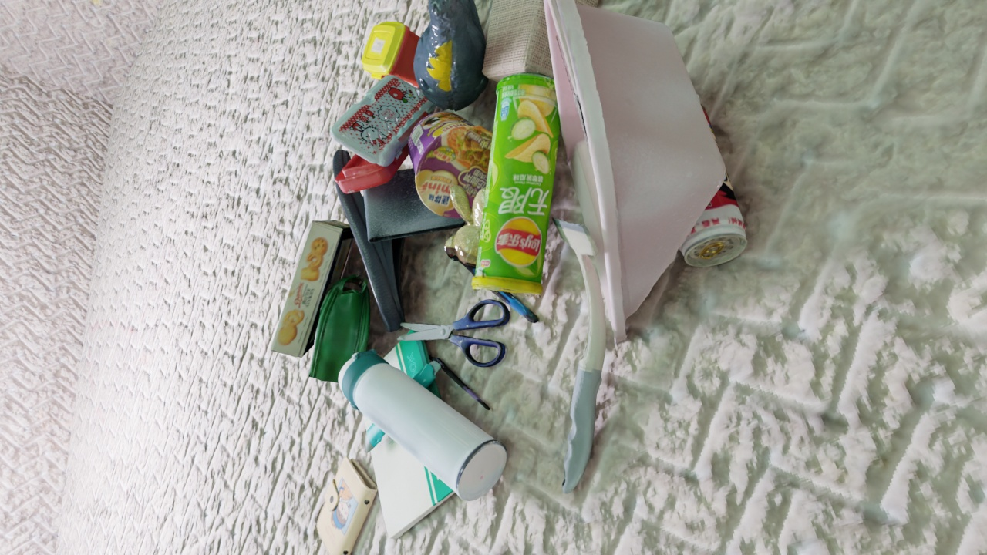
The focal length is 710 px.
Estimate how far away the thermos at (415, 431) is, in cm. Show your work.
Edge pixels: (348, 359), (496, 482)
Real size across the line of sight: about 20.9 cm
Size in the image = sqrt((496 - 348)^2 + (482 - 359)^2) = 192 px
Distance = focal length * real size / size in the image = 710 * 20.9 / 192 = 77.3 cm
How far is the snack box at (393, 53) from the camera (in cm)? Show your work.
Edge pixels: (383, 21), (382, 77)
Real size across the line of sight: about 7.9 cm
Size in the image = sqrt((383 - 382)^2 + (77 - 21)^2) = 56 px
Distance = focal length * real size / size in the image = 710 * 7.9 / 56 = 100.2 cm
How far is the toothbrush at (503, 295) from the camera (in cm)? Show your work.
Edge pixels: (455, 255), (537, 322)
Real size across the line of sight: about 11.9 cm
Size in the image = sqrt((537 - 455)^2 + (322 - 255)^2) = 106 px
Distance = focal length * real size / size in the image = 710 * 11.9 / 106 = 79.7 cm
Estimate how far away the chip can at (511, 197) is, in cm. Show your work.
Edge pixels: (530, 74), (506, 291)
Real size across the line of sight: about 22.1 cm
Size in the image = sqrt((530 - 506)^2 + (291 - 74)^2) = 218 px
Distance = focal length * real size / size in the image = 710 * 22.1 / 218 = 72.0 cm
